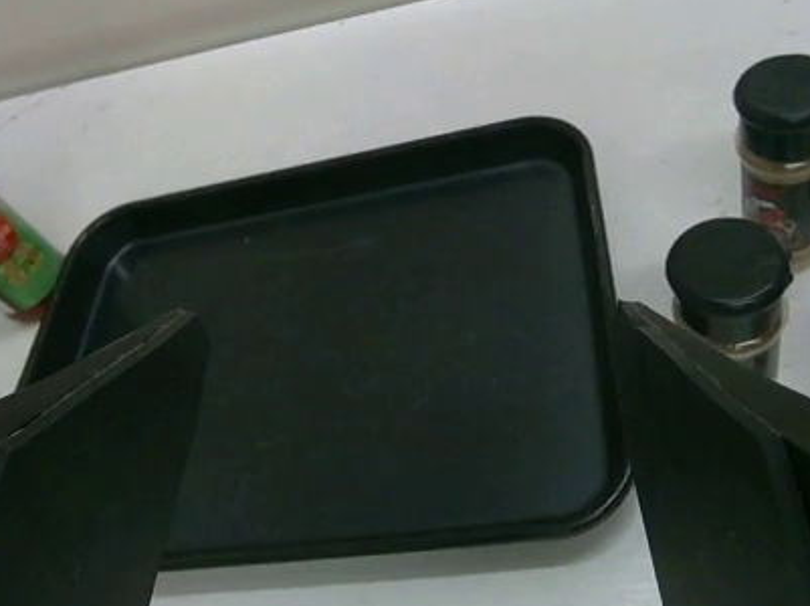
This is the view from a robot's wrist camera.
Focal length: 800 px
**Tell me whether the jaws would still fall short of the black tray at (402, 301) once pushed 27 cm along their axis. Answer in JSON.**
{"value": false}

